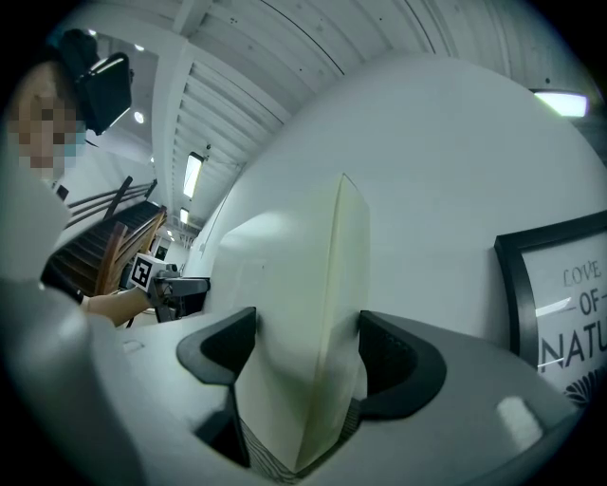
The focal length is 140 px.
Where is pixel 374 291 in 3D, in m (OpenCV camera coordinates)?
(0.070, 0.053, 0.137)

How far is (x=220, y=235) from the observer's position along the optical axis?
87.0 centimetres

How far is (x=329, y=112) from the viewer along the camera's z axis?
46.1 centimetres

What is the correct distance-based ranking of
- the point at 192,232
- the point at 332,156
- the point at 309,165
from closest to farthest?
the point at 332,156, the point at 309,165, the point at 192,232

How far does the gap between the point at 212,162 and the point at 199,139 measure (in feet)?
1.41

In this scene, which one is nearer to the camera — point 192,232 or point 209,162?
point 209,162

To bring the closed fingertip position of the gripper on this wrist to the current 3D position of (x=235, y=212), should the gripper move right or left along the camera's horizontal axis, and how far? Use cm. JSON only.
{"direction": "left", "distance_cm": 41.9}

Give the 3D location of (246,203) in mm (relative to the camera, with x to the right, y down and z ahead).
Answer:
(-312, -191, 691)

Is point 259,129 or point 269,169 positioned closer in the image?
point 269,169

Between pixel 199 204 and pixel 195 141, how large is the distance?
2061 mm

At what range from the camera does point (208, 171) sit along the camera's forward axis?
78.40 inches

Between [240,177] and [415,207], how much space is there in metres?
1.62

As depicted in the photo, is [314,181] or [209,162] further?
[209,162]

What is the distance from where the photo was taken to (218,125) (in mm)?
1258

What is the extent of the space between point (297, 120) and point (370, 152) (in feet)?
2.98

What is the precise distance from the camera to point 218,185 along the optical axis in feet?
7.61

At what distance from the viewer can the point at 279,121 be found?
117.9cm

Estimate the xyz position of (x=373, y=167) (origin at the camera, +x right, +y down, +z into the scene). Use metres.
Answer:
(0.106, -0.117, 0.203)

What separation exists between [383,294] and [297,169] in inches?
15.83

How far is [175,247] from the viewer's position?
4.80 m

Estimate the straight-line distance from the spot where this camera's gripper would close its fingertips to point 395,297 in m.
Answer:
0.09

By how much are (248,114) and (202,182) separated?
5.946 feet

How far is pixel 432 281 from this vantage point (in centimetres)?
10.2

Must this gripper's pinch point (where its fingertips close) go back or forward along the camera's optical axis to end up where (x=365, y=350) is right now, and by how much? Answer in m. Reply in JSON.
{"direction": "back", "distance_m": 0.022}

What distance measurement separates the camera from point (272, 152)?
31.73 inches

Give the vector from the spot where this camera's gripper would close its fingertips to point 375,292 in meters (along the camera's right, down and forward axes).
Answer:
(0.077, 0.001, 0.029)

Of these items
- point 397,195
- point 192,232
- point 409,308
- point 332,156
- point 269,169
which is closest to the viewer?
point 409,308
